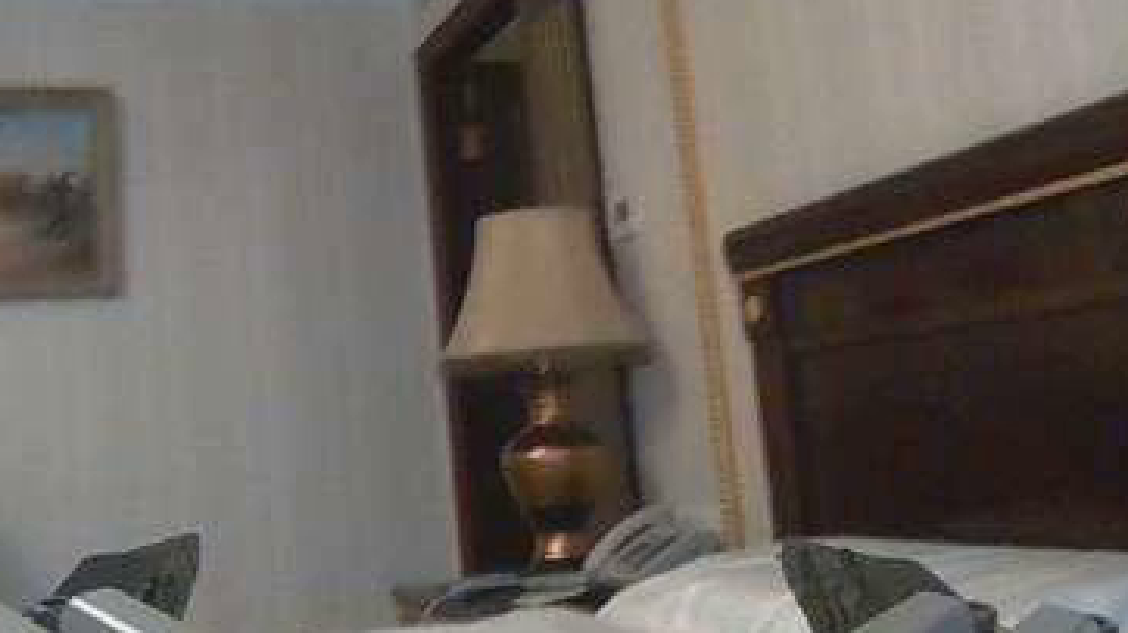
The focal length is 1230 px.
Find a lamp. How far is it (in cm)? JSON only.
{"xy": [546, 316], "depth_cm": 235.8}
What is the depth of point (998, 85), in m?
1.612
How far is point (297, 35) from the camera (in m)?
3.824
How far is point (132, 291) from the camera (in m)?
3.541
